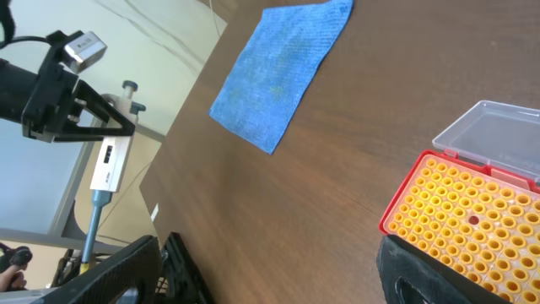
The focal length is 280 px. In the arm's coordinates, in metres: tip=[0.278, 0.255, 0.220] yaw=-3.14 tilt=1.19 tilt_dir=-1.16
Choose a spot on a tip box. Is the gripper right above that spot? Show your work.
Tip box: pixel (472, 228)
Where the gripper would land: (451, 286)
Offset right in the image ≈ 0.037 m
Offset up in the image ≈ 0.034 m
Image right, in the arm's axes = (cos(yaw), sin(yaw)) = (cos(-3.14), sin(-3.14)) = (-1.000, -0.002)
Image up, in the arm's axes = (-sin(yaw), cos(yaw)) = (0.002, -1.000)
Move = offset right × image right + offset up × image up = 0.037 × (-1.000, -0.002) + 0.034 × (0.002, -1.000) = (-0.037, -0.034) m
Goal = tip + move = (0.278, 0.255) + (-0.037, -0.034) = (0.241, 0.221) m
Distance to move = √((-0.037)² + (-0.034)²) = 0.050 m
Lined up (within 0.02 m)? 0.050 ≥ 0.02, so no
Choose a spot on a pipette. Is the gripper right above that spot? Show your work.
Pipette: pixel (110, 160)
Where the gripper would land: (451, 286)
Offset right in the image ≈ -0.277 m
Offset up in the image ≈ 0.131 m
Image right, in the arm's axes = (cos(yaw), sin(yaw)) = (cos(-3.14), sin(-3.14)) = (-1.000, -0.002)
Image up, in the arm's axes = (-sin(yaw), cos(yaw)) = (0.002, -1.000)
Move = offset right × image right + offset up × image up = -0.277 × (-1.000, -0.002) + 0.131 × (0.002, -1.000) = (0.277, -0.130) m
Goal = tip + move = (0.278, 0.255) + (0.277, -0.130) = (0.555, 0.125) m
Distance to move = √(0.277² + (-0.130)²) = 0.306 m
Lined up (within 0.02 m)? 0.306 ≥ 0.02, so no
